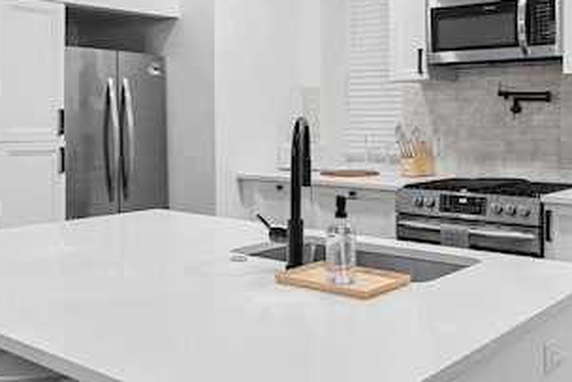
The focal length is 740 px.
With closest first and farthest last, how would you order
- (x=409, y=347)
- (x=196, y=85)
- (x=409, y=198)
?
1. (x=409, y=347)
2. (x=409, y=198)
3. (x=196, y=85)

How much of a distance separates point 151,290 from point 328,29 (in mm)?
3455

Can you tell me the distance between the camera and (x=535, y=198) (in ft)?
10.7

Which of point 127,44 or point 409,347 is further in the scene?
point 127,44

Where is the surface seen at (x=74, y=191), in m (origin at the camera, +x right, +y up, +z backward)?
(-1.18, 0.01, -4.18)

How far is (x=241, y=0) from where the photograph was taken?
453cm

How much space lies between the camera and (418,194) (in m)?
3.65

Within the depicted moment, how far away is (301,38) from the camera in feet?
16.3

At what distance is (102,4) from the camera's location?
13.8 feet

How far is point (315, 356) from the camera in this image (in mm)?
1268

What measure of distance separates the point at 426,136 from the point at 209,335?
10.7 ft

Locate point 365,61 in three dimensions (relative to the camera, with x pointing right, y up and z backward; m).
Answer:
(0.54, 0.87, -4.88)

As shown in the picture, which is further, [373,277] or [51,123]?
[51,123]

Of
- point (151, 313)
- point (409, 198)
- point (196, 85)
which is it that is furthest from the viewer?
point (196, 85)

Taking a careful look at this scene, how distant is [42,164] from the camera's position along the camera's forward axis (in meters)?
4.01

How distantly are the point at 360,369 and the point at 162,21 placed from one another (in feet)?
12.6

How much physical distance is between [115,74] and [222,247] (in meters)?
2.39

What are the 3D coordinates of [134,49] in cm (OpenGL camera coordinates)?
(-102, 96, -494)

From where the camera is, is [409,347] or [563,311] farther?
[563,311]

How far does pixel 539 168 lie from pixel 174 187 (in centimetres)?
219

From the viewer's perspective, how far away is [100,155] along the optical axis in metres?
4.28

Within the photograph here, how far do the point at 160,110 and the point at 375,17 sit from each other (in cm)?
153

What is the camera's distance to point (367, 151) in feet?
15.9
